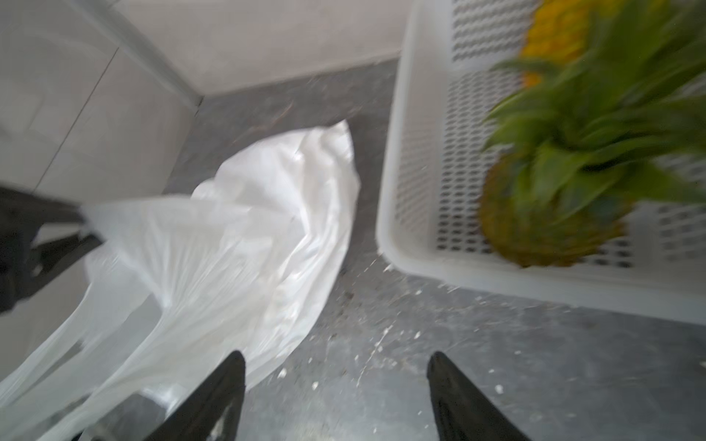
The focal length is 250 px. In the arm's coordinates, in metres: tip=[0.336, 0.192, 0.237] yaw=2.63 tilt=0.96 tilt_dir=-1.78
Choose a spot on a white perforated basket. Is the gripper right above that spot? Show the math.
White perforated basket: pixel (442, 135)
Where the gripper would land: (417, 349)
Offset right in the image ≈ 0.067 m
Offset up in the image ≈ 0.258 m
Image right, in the arm's axes = (cos(yaw), sin(yaw)) = (cos(2.63), sin(2.63)) = (-0.872, 0.490)
Image up, in the arm's axes = (-sin(yaw), cos(yaw)) = (-0.490, -0.872)
Move = offset right × image right + offset up × image up = 0.067 × (-0.872, 0.490) + 0.258 × (-0.490, -0.872) = (-0.185, -0.192) m
New position = tip + move = (0.336, 0.192) + (-0.185, -0.192) = (0.151, 0.000) m
Length of the move = √((-0.185)² + (-0.192)²) = 0.267 m
Lined up (within 0.02 m)? 0.267 ≥ 0.02, so no
